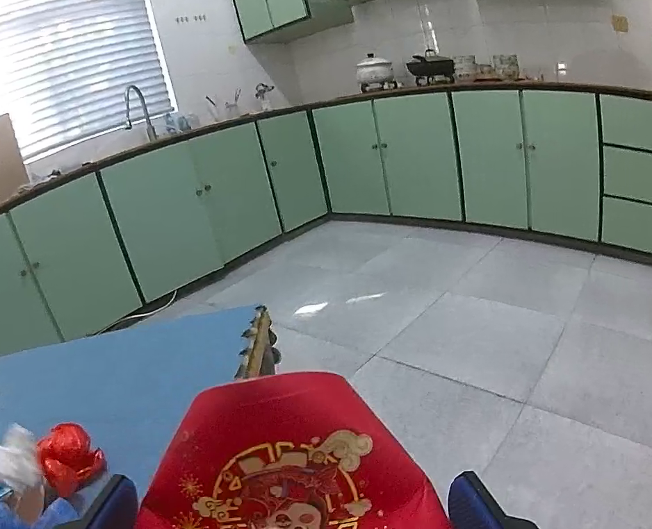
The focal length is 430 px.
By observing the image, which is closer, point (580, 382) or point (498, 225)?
point (580, 382)

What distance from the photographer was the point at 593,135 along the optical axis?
1.518 meters

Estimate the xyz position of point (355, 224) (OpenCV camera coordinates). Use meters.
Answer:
(0.177, -0.243, 2.569)

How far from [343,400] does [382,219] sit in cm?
241.6

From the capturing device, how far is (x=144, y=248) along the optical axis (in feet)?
5.976

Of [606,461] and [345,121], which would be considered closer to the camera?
[606,461]

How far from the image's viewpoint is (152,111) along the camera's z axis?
7.520 ft

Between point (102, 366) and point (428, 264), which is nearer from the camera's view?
point (102, 366)

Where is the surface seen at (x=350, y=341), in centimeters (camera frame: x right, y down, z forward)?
(8.0, 24.7, 135.5)

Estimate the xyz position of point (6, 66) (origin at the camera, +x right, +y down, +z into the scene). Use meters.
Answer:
(-1.584, -1.166, 1.600)

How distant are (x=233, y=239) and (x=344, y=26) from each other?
1.745 m

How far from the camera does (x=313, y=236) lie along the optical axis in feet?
8.243

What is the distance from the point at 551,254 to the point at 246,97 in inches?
83.78

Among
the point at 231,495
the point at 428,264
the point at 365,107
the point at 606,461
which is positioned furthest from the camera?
the point at 365,107

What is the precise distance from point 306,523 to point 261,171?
228.7cm

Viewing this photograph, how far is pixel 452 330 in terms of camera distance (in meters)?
1.317

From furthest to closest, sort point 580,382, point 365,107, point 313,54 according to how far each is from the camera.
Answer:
point 313,54, point 365,107, point 580,382

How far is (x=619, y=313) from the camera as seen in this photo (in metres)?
1.234

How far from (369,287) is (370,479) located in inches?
63.35

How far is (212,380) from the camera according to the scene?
1.238ft

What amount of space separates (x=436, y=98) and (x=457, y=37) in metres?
0.662

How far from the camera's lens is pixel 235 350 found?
16.57 inches

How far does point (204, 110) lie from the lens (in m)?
2.537
